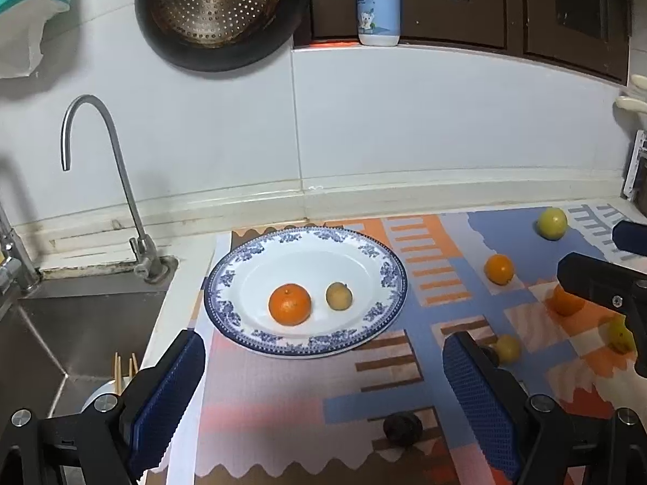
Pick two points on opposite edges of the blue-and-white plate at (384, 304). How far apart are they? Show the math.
Actual size ≈ 21.4 cm
Edge pixels: (204, 292), (406, 292)
Size in pixels = 406 - 204 = 202 px
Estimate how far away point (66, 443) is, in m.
0.051
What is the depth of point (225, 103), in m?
0.407
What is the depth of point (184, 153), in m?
0.437
